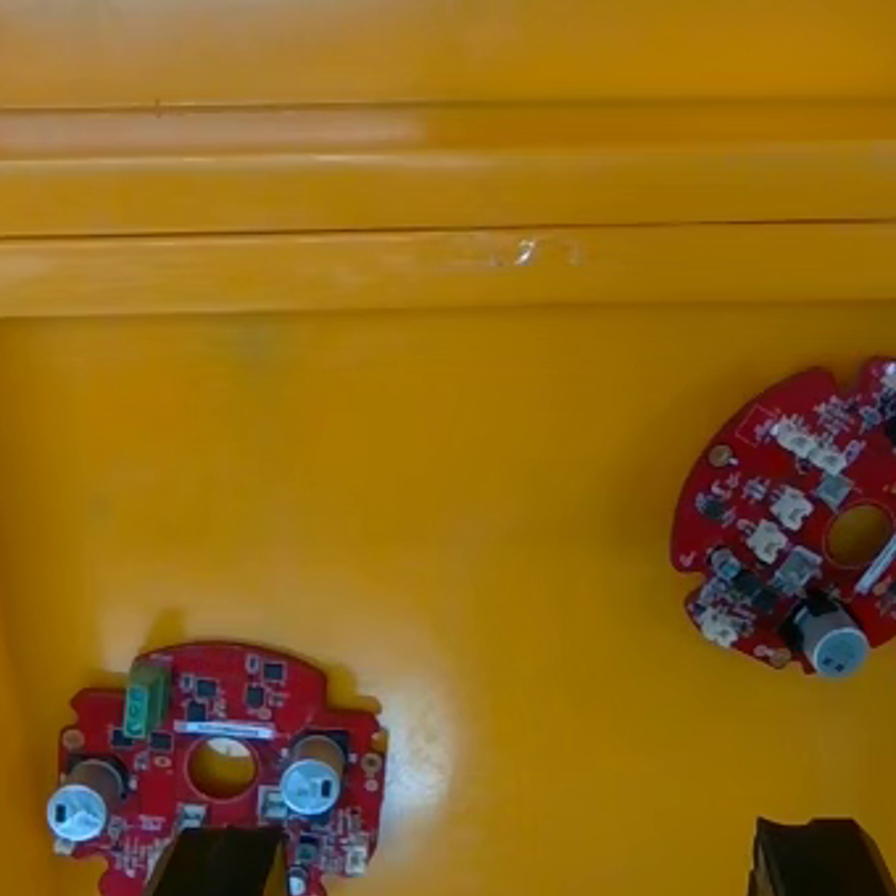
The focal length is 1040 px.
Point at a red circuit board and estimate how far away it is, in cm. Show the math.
Location: (256, 699)
Endpoints: (63, 771), (384, 786)
Size in the image = √((384 − 63)² + (786 − 771)²) = 321 px
Actual size ≈ 9.0 cm
Distance from the camera = focal length × actual size ÷ size in the image = 1040 × 9.0 ÷ 321 = 29.2 cm
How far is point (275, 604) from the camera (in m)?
0.29
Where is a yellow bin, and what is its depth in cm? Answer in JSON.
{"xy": [409, 262], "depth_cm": 19.7}
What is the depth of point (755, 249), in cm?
19.9
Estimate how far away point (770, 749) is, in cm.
30.8
